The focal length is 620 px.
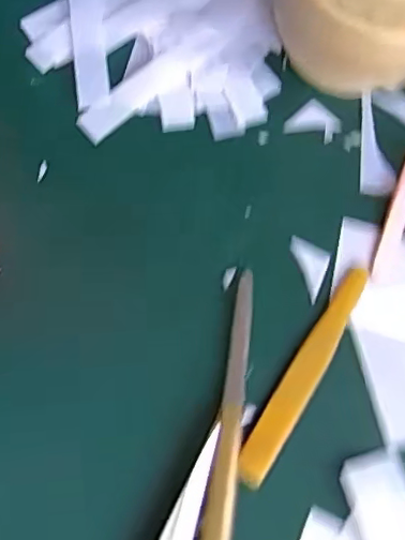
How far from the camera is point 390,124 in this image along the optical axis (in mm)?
400

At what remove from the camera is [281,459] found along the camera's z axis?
343 millimetres

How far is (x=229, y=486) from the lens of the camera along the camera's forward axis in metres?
0.331

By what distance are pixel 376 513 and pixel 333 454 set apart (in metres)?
0.032

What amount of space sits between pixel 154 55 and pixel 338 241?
16.4 centimetres

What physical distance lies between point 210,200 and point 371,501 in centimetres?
17.7

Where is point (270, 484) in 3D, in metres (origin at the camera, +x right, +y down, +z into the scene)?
(0.033, 0.107, 0.339)

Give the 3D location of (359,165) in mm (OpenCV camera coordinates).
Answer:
(97, -66, 392)

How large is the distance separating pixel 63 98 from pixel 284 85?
0.473 feet

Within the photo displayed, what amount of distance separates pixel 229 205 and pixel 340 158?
0.079 m

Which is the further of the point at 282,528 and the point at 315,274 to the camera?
the point at 315,274

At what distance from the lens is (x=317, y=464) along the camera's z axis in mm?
344

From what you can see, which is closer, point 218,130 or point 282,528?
point 282,528

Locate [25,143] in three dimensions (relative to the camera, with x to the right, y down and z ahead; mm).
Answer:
(-110, -78, 368)

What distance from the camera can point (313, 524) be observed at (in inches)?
13.32

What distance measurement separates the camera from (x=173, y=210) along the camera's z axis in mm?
367

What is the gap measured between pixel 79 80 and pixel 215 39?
9.6 centimetres

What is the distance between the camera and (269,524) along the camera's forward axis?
0.335 metres

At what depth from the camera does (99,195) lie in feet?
1.193

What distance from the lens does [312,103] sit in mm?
395
